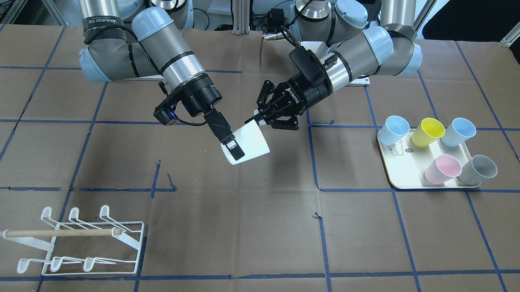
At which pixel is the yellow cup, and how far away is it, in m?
(429, 130), 0.940 m
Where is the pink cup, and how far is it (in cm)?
(445, 167), 88.1 cm
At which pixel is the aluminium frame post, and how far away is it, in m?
(241, 8), 1.094 m
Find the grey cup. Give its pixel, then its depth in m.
(479, 168), 0.883 m
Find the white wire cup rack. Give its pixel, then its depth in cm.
(61, 243), 74.9 cm
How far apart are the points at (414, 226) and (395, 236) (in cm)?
6.8
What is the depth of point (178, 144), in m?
0.922
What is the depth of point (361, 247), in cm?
78.5
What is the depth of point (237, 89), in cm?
104.6
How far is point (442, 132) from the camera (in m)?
0.917
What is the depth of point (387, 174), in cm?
89.8
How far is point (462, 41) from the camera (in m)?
1.228
